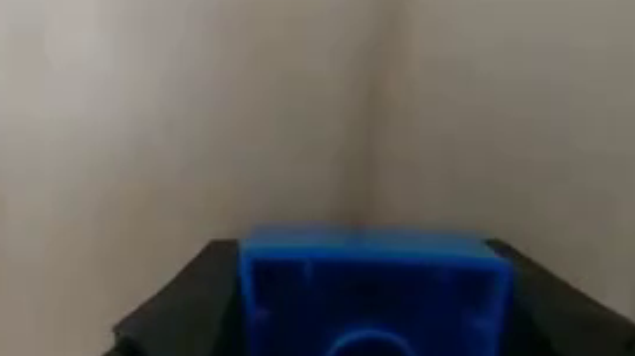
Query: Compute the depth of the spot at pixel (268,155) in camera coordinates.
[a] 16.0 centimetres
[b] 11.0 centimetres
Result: b
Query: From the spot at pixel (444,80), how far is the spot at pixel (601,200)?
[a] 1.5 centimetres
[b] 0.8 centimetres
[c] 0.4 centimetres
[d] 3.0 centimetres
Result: d
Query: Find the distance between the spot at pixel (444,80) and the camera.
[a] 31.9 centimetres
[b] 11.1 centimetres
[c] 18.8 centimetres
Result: b
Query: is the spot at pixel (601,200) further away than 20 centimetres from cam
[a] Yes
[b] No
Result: b
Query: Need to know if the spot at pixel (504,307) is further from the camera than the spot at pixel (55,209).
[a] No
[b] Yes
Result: a
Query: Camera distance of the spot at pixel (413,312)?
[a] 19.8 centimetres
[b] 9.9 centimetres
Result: b
